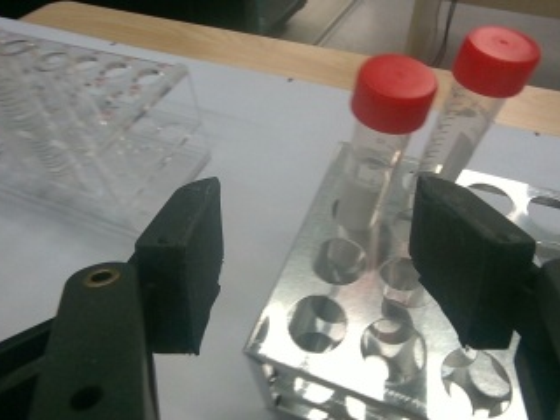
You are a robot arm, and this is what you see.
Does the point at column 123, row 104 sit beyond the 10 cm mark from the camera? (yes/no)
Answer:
Yes.
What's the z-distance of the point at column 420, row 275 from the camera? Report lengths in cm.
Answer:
9.7 cm.
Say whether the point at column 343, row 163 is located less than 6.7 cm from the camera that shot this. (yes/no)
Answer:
No.
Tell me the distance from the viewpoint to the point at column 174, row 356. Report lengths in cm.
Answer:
18.8 cm.
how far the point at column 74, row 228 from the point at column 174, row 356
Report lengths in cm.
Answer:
11.2 cm.
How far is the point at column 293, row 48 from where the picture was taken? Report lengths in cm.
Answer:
41.8 cm.
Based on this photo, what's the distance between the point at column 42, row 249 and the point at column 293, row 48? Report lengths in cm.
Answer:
31.7 cm.
